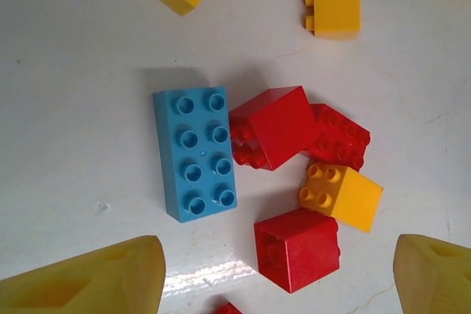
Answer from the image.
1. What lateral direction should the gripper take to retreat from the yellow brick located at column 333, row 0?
left
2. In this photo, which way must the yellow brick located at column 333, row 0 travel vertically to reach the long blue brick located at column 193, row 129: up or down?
down
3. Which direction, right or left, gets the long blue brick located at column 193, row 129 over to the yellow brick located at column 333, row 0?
right
